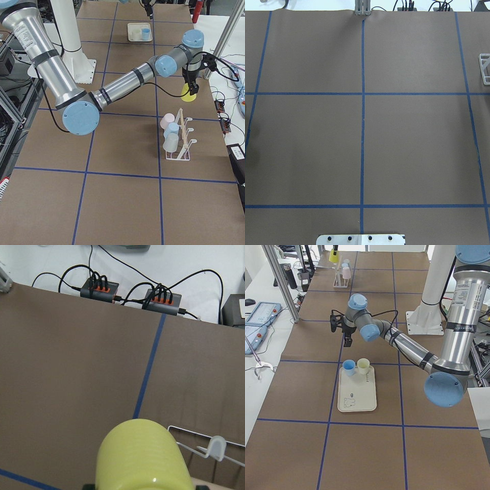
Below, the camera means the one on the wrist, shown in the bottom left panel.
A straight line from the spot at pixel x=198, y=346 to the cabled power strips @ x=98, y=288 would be 316 mm long.
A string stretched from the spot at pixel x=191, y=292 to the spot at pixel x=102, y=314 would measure 268 mm.
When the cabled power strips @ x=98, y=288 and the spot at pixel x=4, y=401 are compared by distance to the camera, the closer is the spot at pixel x=4, y=401.
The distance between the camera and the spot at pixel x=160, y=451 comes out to 170 mm.
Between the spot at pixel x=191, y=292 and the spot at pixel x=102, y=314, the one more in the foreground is the spot at pixel x=102, y=314.
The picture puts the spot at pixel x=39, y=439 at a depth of 469 mm.
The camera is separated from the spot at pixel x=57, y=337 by 528 mm.
